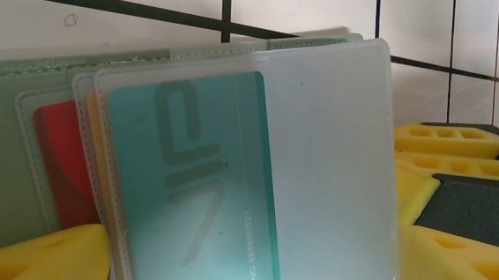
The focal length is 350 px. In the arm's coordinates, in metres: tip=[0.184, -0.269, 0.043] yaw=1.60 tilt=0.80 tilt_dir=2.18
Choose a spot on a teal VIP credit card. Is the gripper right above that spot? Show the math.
Teal VIP credit card: at (191, 139)
Going straight down, the gripper lands at: (207, 220)
Gap right in the image ≈ -0.006 m
Gap up in the image ≈ 0.026 m
Image right, in the arm's axes = (cos(yaw), sin(yaw)) = (cos(1.60), sin(1.60)) = (-0.029, 1.000)
Image up, in the arm's axes = (-sin(yaw), cos(yaw)) = (-1.000, -0.029)
Move = gap right * image right + gap up * image up = -0.006 * (-0.029, 1.000) + 0.026 * (-1.000, -0.029) = (-0.026, -0.007) m
Target = tip + move = (0.184, -0.269) + (-0.026, -0.007) = (0.158, -0.276) m
Length of the move = sqrt((-0.026)^2 + (-0.007)^2) = 0.027 m
Lined up (within 0.02 m)? 0.027 >= 0.02, so no
